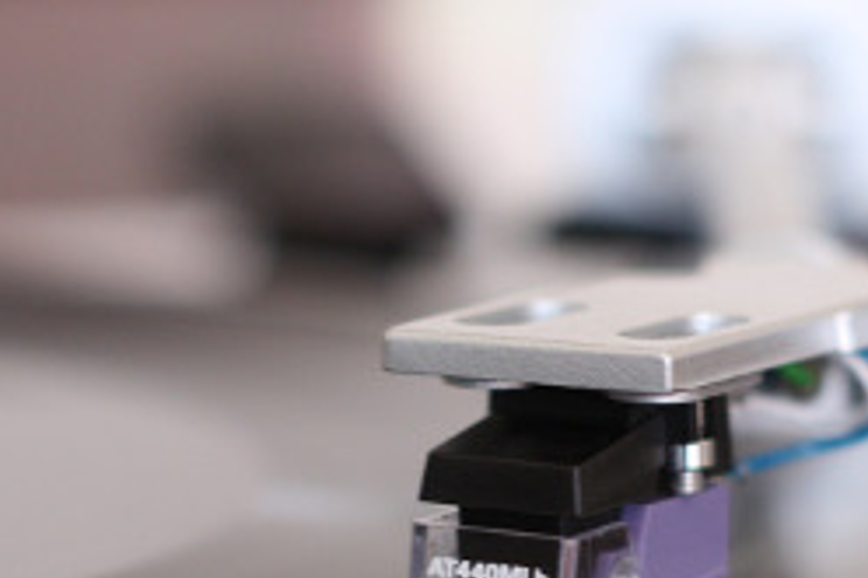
| 3D distance between the blue wire at (834, 439) and the black turntable part at (551, 457) (millimetres) | 37 |
